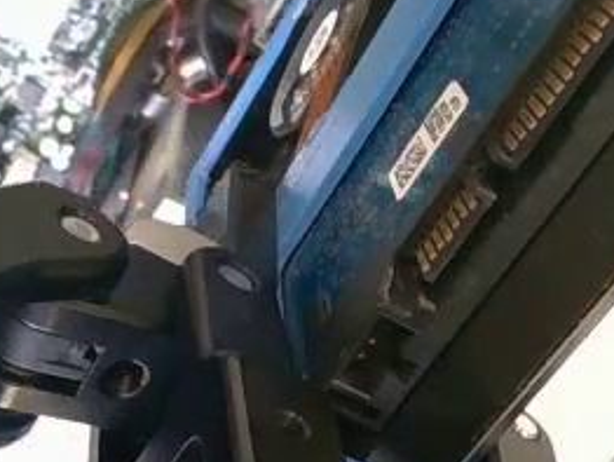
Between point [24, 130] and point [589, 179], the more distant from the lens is point [24, 130].
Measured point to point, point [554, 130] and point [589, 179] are 0.6 cm apart.
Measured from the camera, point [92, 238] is 10.2 cm away.
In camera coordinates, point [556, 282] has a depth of 10.0 cm.
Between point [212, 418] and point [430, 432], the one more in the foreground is point [212, 418].
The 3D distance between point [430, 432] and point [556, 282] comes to 2.4 cm.
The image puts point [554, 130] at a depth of 9.7 cm.
